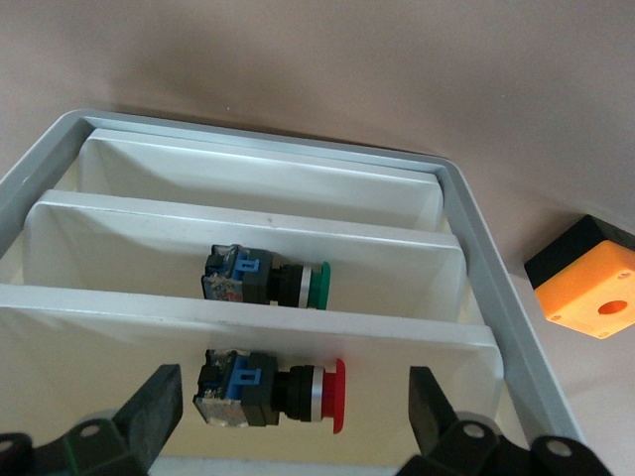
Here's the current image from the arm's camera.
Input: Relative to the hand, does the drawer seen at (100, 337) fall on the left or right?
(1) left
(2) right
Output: 1
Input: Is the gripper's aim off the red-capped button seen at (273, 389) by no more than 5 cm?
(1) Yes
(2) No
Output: 1
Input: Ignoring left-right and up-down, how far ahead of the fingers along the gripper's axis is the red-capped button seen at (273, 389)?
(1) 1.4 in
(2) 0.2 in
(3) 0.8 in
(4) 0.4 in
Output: 1
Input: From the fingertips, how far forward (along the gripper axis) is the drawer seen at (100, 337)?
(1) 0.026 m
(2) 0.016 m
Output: 1
